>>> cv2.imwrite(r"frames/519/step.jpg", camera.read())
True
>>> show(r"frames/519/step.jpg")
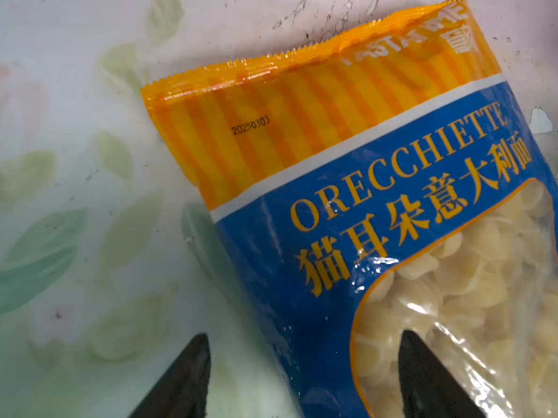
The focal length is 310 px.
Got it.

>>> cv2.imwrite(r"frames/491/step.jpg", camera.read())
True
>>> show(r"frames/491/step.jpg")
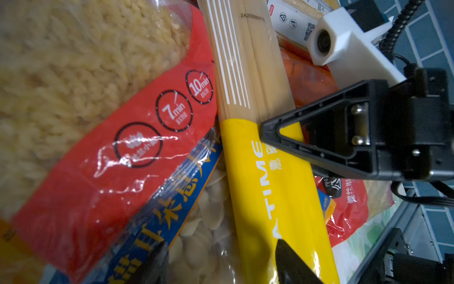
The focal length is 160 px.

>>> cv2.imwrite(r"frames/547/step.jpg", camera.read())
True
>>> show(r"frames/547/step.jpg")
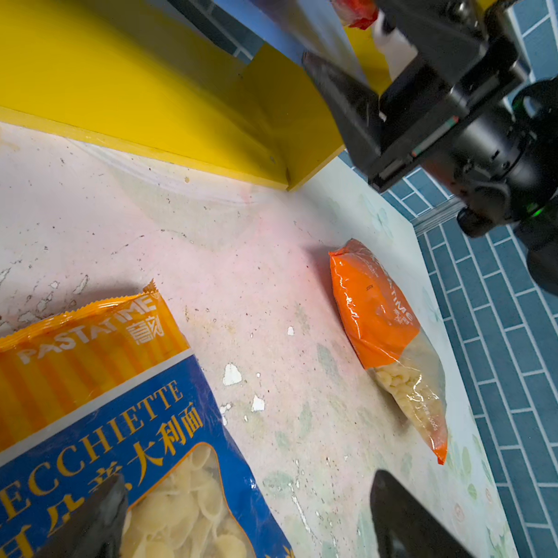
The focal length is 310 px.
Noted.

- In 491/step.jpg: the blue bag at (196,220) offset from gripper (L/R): Left 1.6cm
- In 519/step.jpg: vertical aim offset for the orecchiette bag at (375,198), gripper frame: Up 2.1cm
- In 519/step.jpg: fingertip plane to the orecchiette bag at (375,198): 4.3cm
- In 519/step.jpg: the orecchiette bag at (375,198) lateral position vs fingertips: Right 3.0cm
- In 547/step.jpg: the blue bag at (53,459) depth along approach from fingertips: 3.3cm
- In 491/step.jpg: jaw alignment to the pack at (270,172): Right 3.7cm / up 2.6cm
